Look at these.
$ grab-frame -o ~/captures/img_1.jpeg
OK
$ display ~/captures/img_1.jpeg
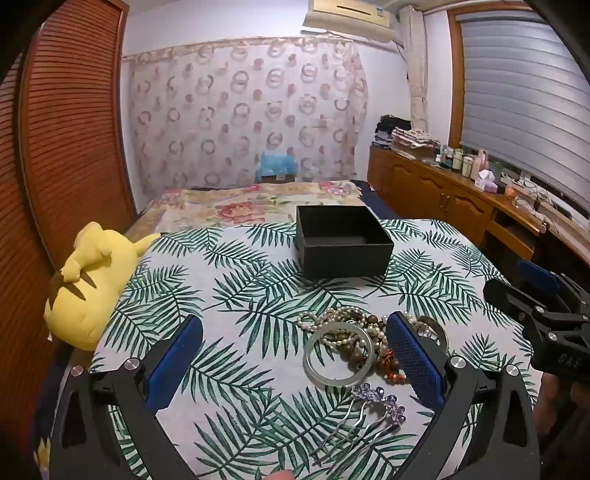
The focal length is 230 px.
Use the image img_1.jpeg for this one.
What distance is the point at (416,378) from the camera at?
That's 7.1 cm.

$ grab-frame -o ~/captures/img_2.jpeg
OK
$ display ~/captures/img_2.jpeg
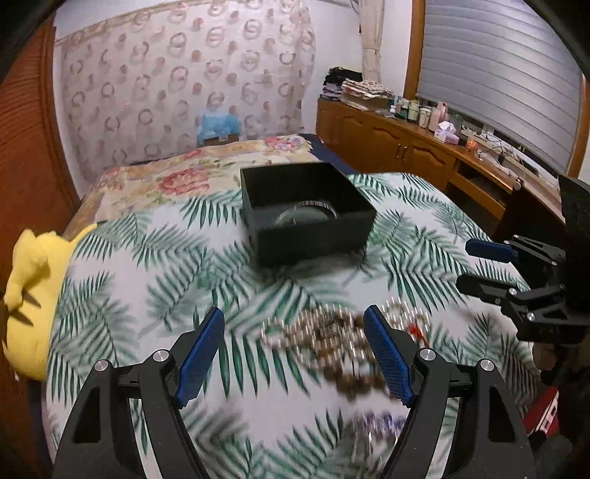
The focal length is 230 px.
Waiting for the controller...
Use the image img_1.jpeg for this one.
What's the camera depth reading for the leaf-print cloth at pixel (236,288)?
It's roughly 30.2 cm from the lens.

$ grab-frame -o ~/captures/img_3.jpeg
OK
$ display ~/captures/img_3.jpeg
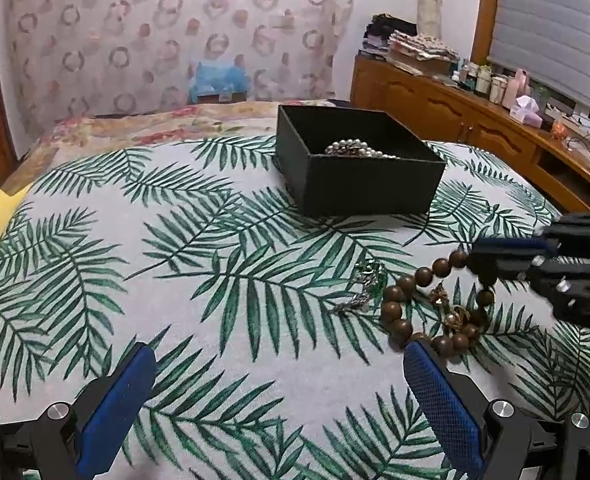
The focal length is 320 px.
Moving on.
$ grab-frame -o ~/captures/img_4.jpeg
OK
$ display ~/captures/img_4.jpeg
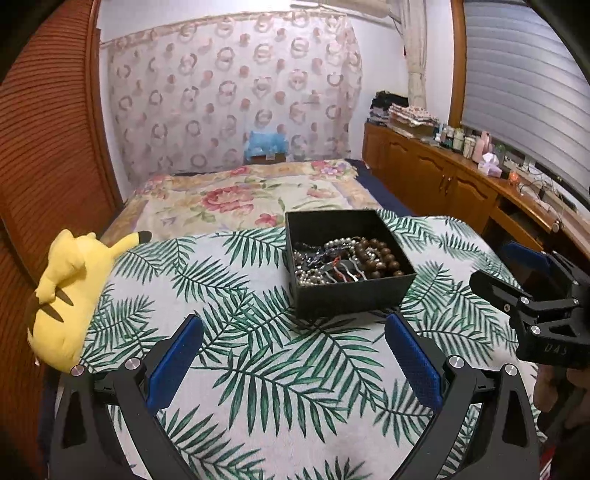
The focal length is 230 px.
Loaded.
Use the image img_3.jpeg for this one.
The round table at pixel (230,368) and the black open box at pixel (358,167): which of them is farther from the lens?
The black open box is deeper.

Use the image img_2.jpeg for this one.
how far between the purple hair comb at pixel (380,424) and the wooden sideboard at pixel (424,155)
Around 143.5 cm.

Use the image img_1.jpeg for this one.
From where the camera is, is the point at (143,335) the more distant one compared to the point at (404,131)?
Nope

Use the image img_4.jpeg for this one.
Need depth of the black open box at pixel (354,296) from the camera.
Estimated at 21.9 cm.

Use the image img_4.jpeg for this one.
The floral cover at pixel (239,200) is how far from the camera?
I'd estimate 105.6 cm.

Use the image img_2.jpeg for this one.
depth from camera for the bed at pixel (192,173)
101.4 cm, roughly.

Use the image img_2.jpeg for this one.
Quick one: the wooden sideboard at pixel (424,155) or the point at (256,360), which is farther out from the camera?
The wooden sideboard at pixel (424,155) lies farther out.

